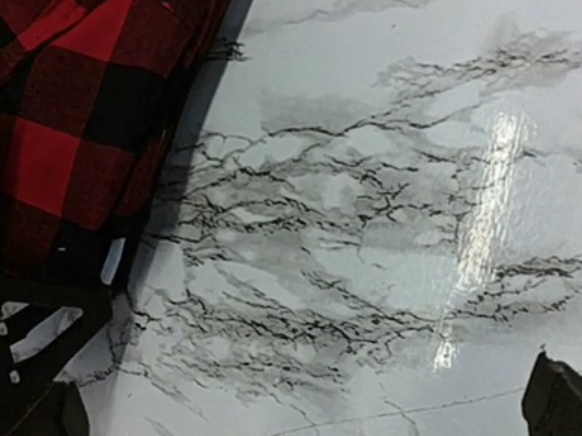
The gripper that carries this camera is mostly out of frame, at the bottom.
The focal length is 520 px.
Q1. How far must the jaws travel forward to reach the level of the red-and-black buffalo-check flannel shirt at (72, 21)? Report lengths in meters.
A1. 0.177 m.

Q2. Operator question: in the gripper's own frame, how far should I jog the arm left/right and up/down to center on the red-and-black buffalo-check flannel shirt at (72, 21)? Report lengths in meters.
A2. 0.106 m left; 0.044 m up.

